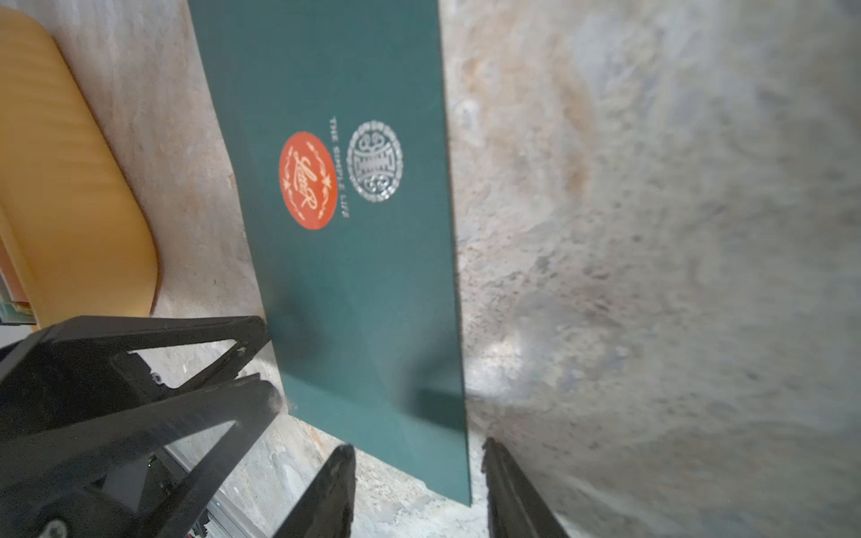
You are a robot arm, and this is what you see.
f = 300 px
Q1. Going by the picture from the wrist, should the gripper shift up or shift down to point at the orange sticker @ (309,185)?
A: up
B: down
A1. A

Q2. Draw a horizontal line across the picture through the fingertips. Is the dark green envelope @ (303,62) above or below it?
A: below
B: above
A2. B

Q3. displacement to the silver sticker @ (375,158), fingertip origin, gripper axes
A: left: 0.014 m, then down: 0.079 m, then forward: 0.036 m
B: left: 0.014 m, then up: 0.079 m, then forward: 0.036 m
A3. B

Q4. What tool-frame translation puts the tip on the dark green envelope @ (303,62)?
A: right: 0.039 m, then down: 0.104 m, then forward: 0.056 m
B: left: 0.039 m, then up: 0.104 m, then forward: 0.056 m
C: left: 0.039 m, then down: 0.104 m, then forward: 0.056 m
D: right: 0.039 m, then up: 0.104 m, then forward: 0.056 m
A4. B

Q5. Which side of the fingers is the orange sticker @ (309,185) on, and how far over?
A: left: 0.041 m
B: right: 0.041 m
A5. A

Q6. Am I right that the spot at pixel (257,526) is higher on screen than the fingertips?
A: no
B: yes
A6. A

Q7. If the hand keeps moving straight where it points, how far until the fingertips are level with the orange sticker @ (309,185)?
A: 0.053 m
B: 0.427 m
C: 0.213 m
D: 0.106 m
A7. A

